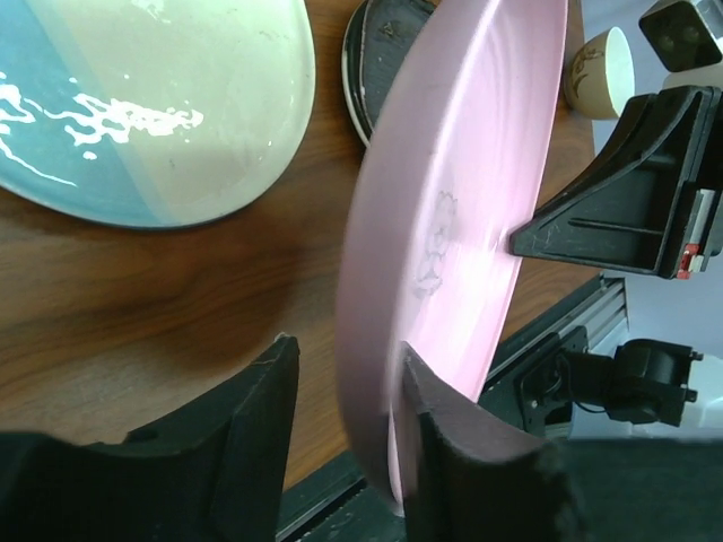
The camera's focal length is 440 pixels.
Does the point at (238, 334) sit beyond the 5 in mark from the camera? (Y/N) Y.
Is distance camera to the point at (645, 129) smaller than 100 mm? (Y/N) N.
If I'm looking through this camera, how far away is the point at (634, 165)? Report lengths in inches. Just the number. 9.1
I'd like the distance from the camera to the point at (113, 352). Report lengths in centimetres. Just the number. 22.5
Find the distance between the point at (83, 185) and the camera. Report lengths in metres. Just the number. 0.188
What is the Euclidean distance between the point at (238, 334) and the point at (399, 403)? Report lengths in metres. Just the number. 0.181
